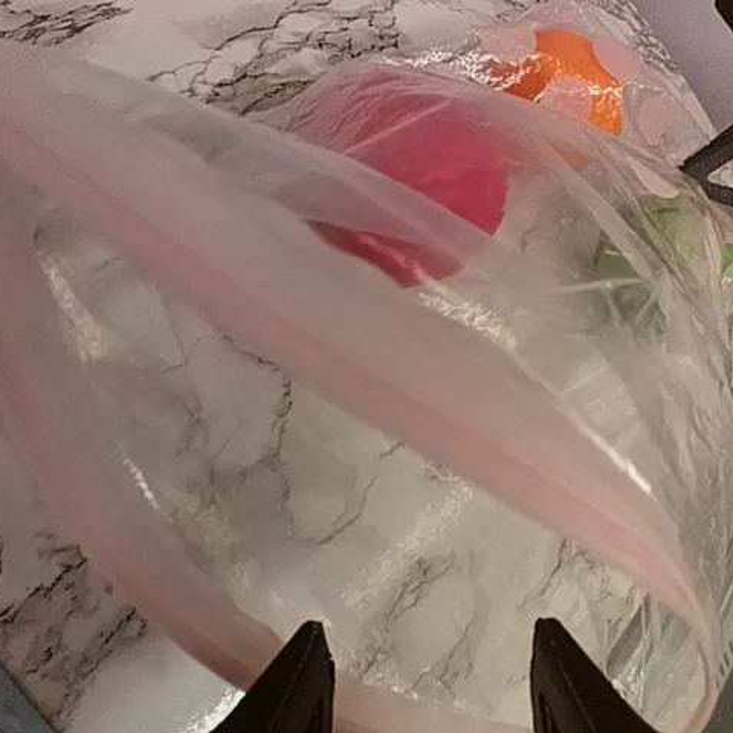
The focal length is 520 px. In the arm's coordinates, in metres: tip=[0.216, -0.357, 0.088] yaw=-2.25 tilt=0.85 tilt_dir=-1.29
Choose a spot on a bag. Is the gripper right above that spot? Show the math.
Bag: pixel (364, 359)
Where the gripper would land: (299, 585)
Offset right in the image: about 0.020 m
Offset up in the image: about 0.078 m
Image right, in the arm's axes = (cos(yaw), sin(yaw)) = (cos(-2.25), sin(-2.25)) = (-0.628, -0.778)
Image up, in the arm's axes = (-sin(yaw), cos(yaw)) = (0.778, -0.628)
Move = offset right * image right + offset up * image up = 0.020 * (-0.628, -0.778) + 0.078 * (0.778, -0.628) = (0.048, -0.065) m
New position = tip + move = (0.216, -0.357) + (0.048, -0.065) = (0.264, -0.422) m
Distance to move = sqrt(0.048^2 + (-0.065)^2) = 0.081 m
Lined up (within 0.02 m)? 0.081 >= 0.02, so no
